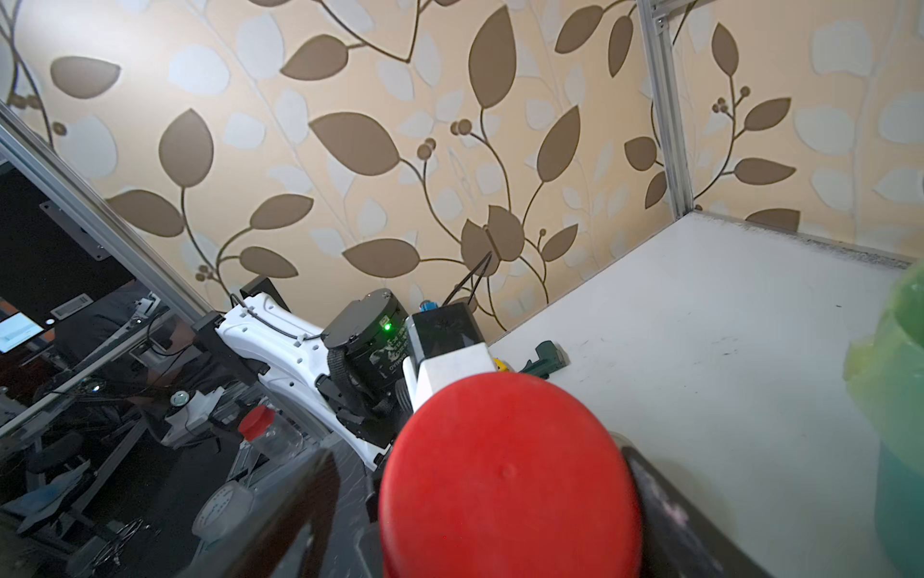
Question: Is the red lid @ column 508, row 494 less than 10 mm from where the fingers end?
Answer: Nope.

